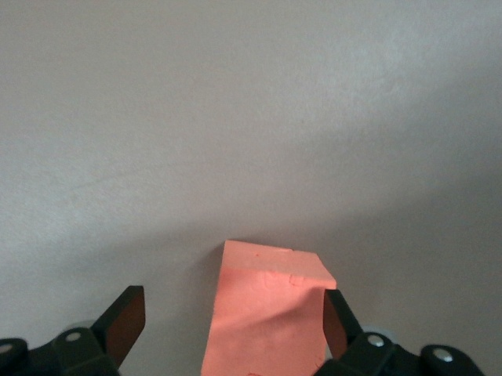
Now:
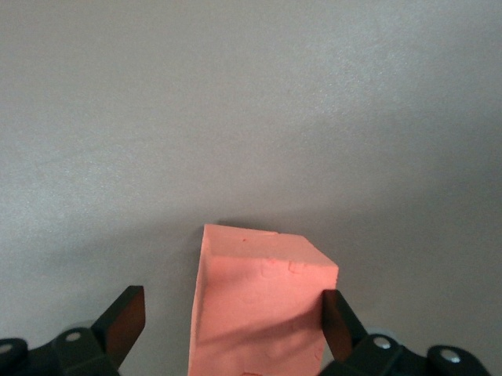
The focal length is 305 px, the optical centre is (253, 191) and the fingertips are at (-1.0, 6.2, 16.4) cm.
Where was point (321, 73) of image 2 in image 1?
[332, 105]
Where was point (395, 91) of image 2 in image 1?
[400, 121]
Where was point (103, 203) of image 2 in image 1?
[131, 223]
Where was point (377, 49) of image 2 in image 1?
[383, 83]
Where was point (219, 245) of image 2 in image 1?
[231, 258]
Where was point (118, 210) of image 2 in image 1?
[143, 229]
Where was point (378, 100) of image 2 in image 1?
[384, 129]
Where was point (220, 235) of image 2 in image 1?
[236, 250]
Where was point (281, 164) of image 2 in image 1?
[296, 187]
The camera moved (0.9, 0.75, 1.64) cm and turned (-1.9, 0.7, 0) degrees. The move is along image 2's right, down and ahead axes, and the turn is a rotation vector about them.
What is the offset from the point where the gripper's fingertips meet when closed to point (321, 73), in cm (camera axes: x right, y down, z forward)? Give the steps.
In image 1: (332, 105)
Lens distortion: small
With the camera's turn undone = (332, 105) rotated by (1.9, -0.7, 0) degrees = (329, 94)
Disparity in y = 94 - 73 = 21 px
Pixels from centre = 94 - 191 = -97 px
Depth = (focal length × move down - pixels from centre × move ahead) / disparity = (305 × 0.75 - (-97) × 1.64) / 21 = (228.75 - (-159.08)) / 21 = 387.83 / 21 = 18.5 cm
Right of the camera = (x - centre x) × depth / focal length = (321 - 253) × 18.5 / 305 = 4.1 cm
Down from the camera = (y - centre y) × depth / focal length = (73 - 191) × 18.5 / 305 = -7.2 cm
Offset = (right, down, depth) - fingertips = (4.1, -7.2, 18.5) - (-1.0, 6.2, 16.4) = (5.1, -13.4, 2.1) cm
Would closing now pinch that exact spot? no
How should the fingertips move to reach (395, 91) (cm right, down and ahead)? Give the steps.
In image 1: (400, 121)
Lens distortion: small
With the camera's turn undone = (400, 121) rotated by (1.9, -0.7, 0) degrees = (397, 111)
Disparity in y = 111 - 91 = 20 px
Pixels from centre = 111 - 191 = -80 px
Depth = (focal length × move down - pixels from centre × move ahead) / disparity = (305 × 0.75 - (-80) × 1.64) / 20 = (228.75 - (-131.2)) / 20 = 359.95 / 20 = 18.0 cm
Right of the camera ≈ 8.5 cm
Down from the camera ≈ -6.0 cm
Offset = (right, down, depth) - fingertips = (8.5, -6.0, 18.0) - (-1.0, 6.2, 16.4) = (9.5, -12.2, 1.6) cm
Would closing now pinch that exact spot? no
